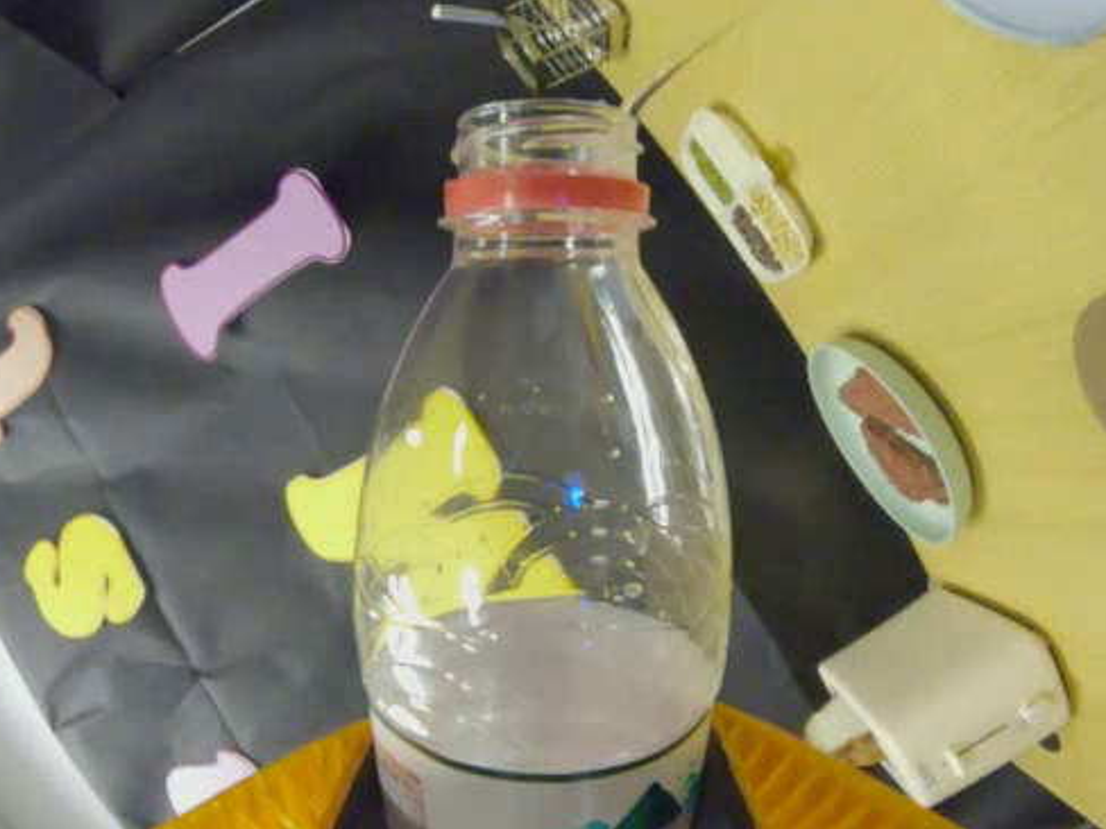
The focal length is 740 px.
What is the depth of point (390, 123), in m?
0.875
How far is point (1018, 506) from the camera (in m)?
0.455
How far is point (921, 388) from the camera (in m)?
0.494
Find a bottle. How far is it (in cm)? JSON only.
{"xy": [542, 506], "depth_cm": 9.6}
